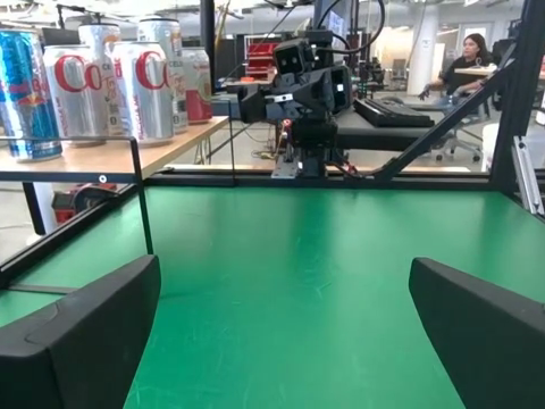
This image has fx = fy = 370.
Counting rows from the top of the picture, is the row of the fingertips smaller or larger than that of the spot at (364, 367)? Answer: Smaller.
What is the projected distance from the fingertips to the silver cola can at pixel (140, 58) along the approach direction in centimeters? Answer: 35.8 cm.
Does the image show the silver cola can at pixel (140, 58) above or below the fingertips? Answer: Above.
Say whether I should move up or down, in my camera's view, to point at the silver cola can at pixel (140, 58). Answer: Up.
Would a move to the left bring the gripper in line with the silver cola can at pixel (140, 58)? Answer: Yes.
